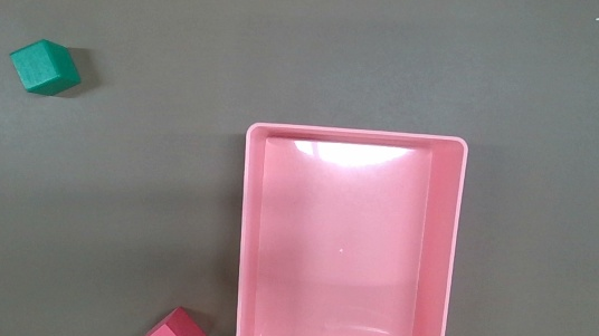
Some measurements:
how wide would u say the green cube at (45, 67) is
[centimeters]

6.6cm wide.

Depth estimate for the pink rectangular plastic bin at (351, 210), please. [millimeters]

About 573mm.

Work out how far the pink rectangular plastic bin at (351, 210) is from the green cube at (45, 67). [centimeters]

I'd say 41.8cm.

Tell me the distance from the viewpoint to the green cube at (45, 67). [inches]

20.4in or so.

